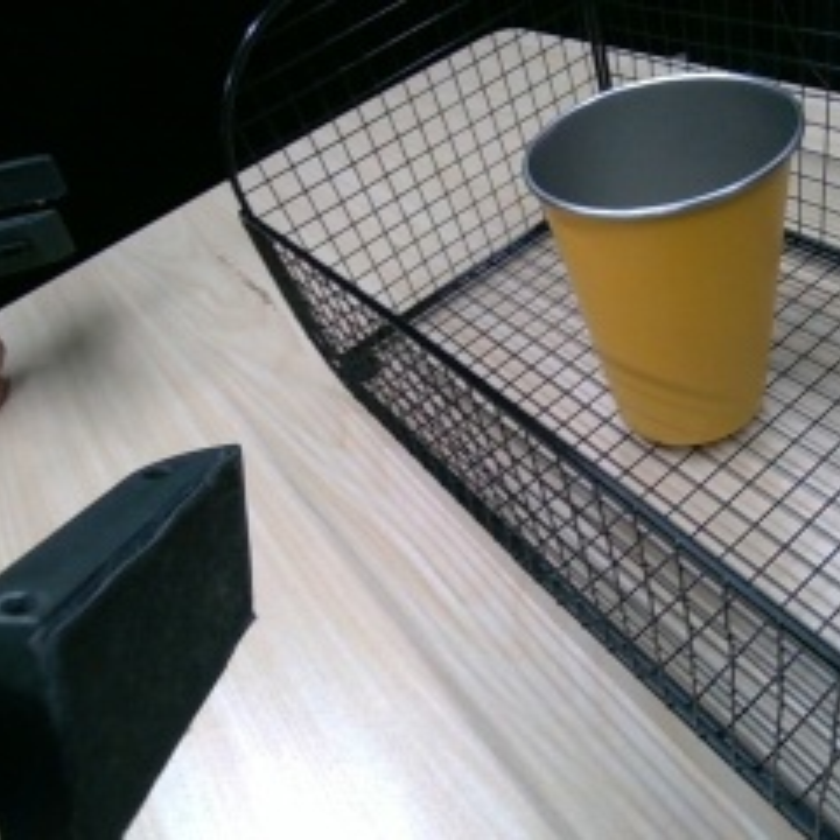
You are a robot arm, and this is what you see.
Quick check: width of the cup? about 7.3 centimeters
Give the depth of the cup relative to the camera. about 22.2 centimeters
What is the length of the cup at its widest or tallest, whichever is longer? about 12.5 centimeters
